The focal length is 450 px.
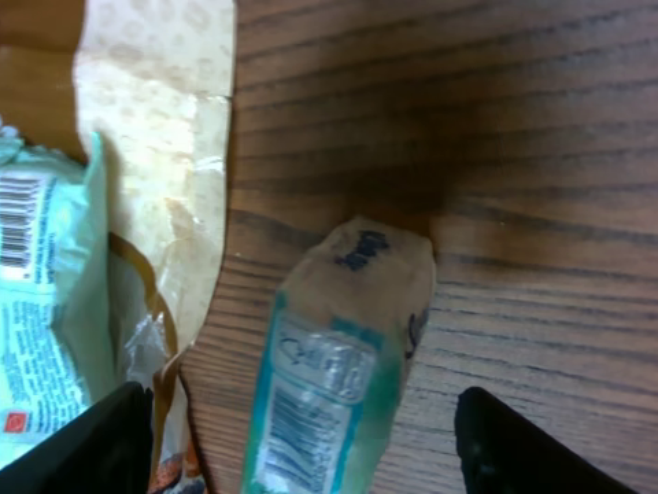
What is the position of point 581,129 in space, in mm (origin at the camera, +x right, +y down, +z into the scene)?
(56, -26, 100)

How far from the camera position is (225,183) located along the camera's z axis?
0.127m

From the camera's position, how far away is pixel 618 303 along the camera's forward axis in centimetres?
11.0

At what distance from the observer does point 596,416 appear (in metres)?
0.122

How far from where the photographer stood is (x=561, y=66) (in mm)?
97

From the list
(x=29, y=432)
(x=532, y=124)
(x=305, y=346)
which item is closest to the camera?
(x=305, y=346)

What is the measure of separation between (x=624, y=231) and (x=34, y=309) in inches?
5.86

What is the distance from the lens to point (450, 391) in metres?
0.132

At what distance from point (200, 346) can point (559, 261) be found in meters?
0.116

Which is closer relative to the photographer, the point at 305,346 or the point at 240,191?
the point at 305,346

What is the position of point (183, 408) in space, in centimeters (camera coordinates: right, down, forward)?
(-5.4, 5.9, 16.2)

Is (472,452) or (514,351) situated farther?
(514,351)

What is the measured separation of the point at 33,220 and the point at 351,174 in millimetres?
84

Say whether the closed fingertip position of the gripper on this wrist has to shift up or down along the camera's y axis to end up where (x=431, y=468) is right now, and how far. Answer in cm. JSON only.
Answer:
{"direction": "down", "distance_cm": 3.7}

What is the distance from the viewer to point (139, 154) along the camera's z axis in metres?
0.122

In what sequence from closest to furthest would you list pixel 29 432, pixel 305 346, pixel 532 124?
1. pixel 305 346
2. pixel 532 124
3. pixel 29 432

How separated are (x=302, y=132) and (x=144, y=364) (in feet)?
0.294

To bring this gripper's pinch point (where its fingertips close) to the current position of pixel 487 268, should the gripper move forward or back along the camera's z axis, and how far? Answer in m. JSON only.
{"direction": "forward", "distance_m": 0.022}

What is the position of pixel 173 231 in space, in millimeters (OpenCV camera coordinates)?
(-47, -5, 133)

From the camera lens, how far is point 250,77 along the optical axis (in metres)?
0.118

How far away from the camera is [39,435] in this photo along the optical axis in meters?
0.124

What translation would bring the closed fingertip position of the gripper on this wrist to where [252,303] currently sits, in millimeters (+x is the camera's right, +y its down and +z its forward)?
(-22, -16, 48)

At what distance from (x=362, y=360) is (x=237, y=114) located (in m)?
0.080

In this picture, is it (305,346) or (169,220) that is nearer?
(305,346)

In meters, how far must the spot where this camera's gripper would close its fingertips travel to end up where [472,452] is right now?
0.032

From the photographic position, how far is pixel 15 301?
0.382 ft

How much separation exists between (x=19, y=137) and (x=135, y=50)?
4.6 cm
